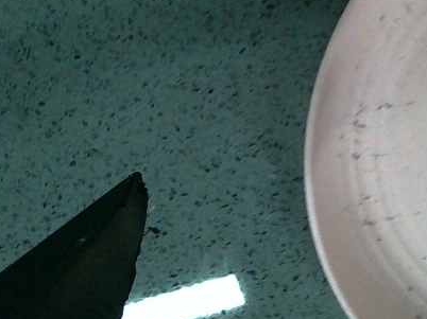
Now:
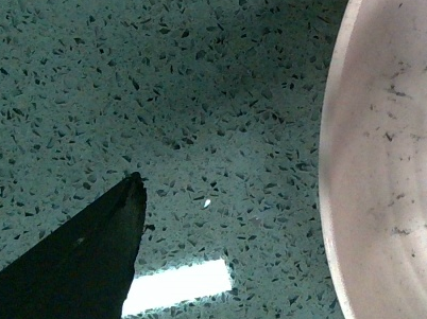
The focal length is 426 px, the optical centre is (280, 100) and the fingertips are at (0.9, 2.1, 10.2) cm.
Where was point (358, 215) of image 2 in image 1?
[337, 212]
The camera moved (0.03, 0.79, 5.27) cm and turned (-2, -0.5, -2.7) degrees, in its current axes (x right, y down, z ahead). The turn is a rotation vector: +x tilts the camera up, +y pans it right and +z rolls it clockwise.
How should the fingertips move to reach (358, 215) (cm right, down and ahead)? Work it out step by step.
In image 1: (337, 212)
Lens distortion: small
Corrected for the turn = (337, 212) rotated by (2, 0.5, 2.7) degrees = (335, 199)
Disparity in x = 335 - 358 = -23 px
Pixels from centre = 335 - 280 = 55 px
Depth = (focal length * move right - pixels from centre * move ahead) / disparity = (426 * 0.03 - 55 * 5.27) / (-23) = (12.78 - 289.85) / (-23) = -277.07 / (-23) = 12.0 cm
Right of the camera = (x - centre x) * depth / focal length = (358 - 280) * 12.0 / 426 = 2.2 cm
Down from the camera = (y - centre y) * depth / focal length = (215 - 100) * 12.0 / 426 = 3.2 cm
Offset = (right, down, depth) - fingertips = (2.2, 3.2, 12.0) - (0.9, 2.1, 10.2) = (1.3, 1.1, 1.8) cm
Is that point where the fingertips would close? no
